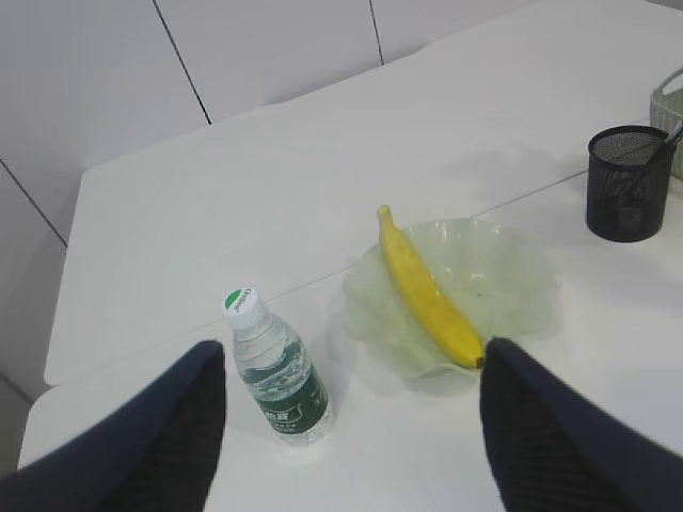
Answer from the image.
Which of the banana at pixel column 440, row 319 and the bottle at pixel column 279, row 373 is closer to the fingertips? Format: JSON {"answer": "bottle"}
